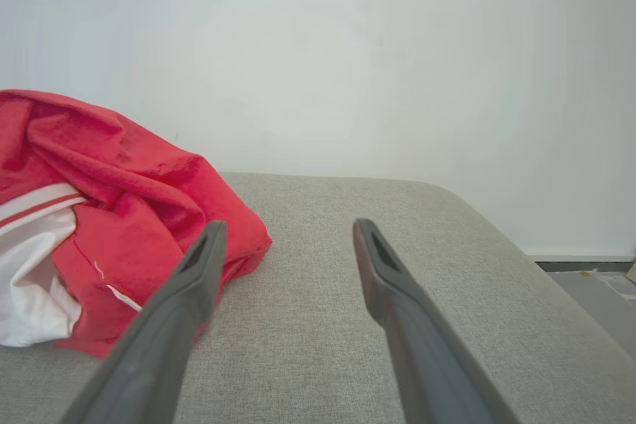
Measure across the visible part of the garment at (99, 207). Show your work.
Actual span ≈ 18.2 cm
Edge pixels: (28, 344), (141, 127)
Span in the image = √((141 - 28)² + (344 - 127)²) = 245 px
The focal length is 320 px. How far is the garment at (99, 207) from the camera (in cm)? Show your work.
Depth = focal length · actual span / span in the image = 320 · 18.2 / 245 = 23.8 cm
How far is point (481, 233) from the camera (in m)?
0.426
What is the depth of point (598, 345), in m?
0.274
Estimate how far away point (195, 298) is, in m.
0.087
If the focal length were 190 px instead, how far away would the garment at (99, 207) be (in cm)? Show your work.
Depth = focal length · actual span / span in the image = 190 · 18.2 / 245 = 14.1 cm
